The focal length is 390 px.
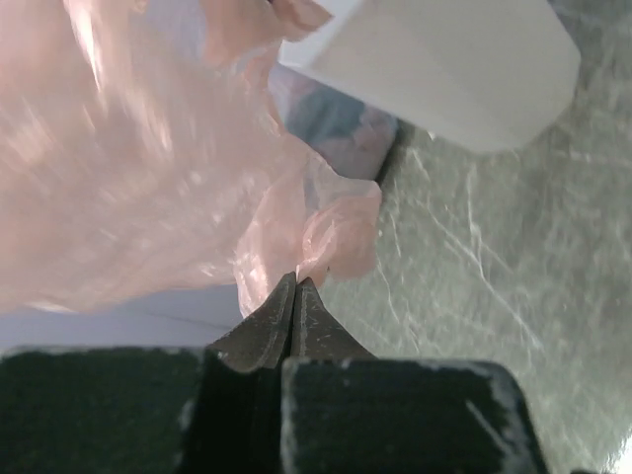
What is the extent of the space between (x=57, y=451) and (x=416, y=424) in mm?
28

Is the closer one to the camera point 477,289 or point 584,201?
point 584,201

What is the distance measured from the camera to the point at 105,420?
3.1 centimetres

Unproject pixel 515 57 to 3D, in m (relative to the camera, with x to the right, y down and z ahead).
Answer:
(0.195, -0.176, 0.371)

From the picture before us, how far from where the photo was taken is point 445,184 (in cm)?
55.9

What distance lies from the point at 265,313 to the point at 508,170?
46.4cm

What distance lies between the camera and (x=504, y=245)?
0.454 meters

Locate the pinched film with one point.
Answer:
(316, 238)

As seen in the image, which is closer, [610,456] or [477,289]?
[610,456]

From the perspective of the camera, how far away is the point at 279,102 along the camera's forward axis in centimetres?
60.5

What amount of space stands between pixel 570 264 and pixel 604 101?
17.7 centimetres

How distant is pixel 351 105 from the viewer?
2.036ft

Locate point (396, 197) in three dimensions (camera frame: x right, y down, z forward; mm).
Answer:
(136, -69, 642)

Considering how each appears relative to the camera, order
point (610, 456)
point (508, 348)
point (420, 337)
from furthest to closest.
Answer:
point (420, 337), point (508, 348), point (610, 456)

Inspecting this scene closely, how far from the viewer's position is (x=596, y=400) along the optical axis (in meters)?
0.338

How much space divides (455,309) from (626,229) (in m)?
0.198

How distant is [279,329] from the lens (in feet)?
0.304

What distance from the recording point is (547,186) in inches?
16.86
